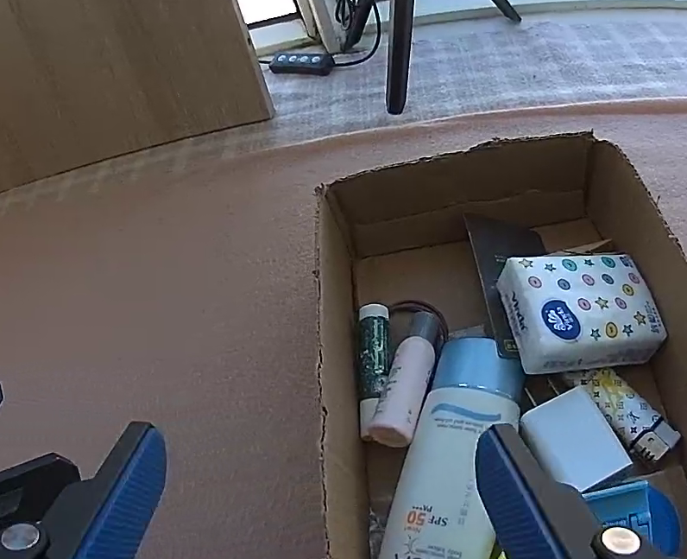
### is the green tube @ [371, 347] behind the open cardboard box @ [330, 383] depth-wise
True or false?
true

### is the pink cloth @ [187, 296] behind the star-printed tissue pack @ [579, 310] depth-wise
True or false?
true

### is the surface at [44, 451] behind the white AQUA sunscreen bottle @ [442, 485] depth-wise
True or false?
true

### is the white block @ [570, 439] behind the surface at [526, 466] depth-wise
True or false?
true

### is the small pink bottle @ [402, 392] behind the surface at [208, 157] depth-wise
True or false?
false

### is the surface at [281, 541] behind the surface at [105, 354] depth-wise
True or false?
false

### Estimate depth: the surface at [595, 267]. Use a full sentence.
The distance between the lens and the surface at [595, 267] is 243 millimeters.

